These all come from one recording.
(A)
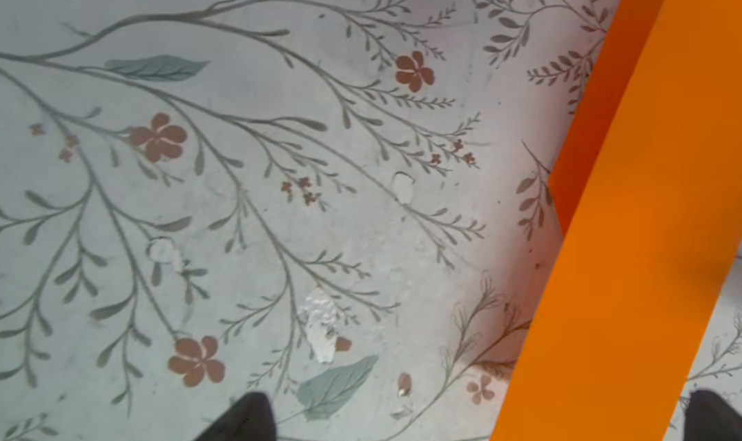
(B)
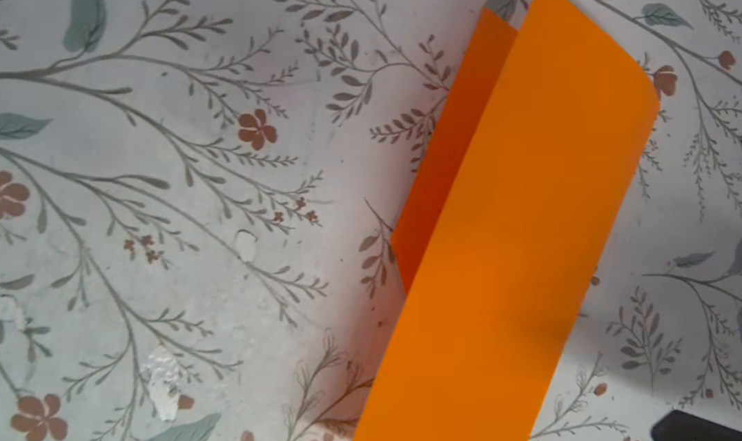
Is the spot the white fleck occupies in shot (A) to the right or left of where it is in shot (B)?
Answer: right
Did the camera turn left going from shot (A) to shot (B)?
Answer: no
